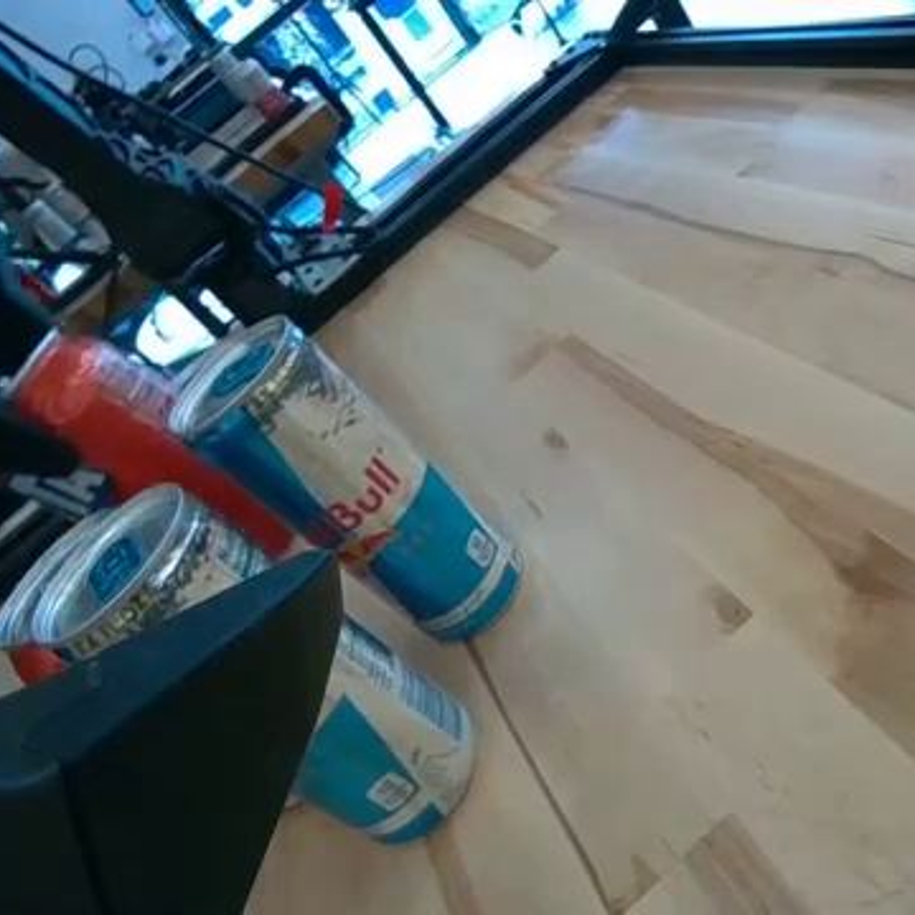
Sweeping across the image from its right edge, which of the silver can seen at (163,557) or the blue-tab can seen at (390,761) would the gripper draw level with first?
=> The blue-tab can.
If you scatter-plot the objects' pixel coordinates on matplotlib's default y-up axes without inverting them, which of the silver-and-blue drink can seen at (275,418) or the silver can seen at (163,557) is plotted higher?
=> The silver can.
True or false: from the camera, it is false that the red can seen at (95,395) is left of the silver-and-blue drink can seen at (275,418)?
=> False.
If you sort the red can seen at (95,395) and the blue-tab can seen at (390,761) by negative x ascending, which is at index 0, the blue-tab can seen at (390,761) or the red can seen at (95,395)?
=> The blue-tab can.
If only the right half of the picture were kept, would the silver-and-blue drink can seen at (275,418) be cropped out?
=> Yes.
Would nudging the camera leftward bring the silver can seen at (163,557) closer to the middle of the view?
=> Yes.
